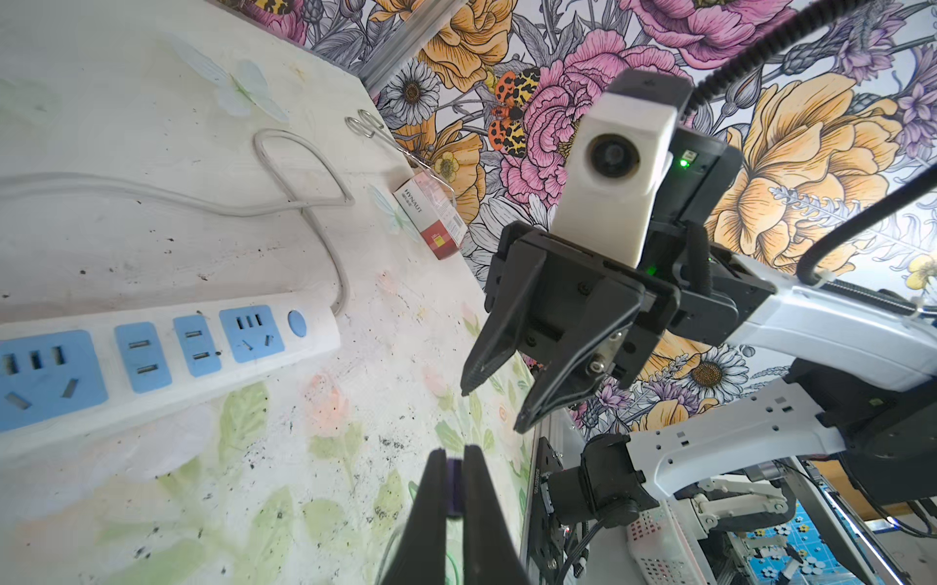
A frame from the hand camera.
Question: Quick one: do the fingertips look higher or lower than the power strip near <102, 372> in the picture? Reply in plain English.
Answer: The fingertips are lower in the picture.

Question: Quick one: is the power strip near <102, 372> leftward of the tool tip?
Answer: yep

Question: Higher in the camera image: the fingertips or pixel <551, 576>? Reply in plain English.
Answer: In the camera image, the fingertips appear higher than pixel <551, 576>.

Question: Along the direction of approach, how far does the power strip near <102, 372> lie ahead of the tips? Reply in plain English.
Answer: Measured along the approach axis, the fingertips are short of the power strip near <102, 372> by 5.5 cm.

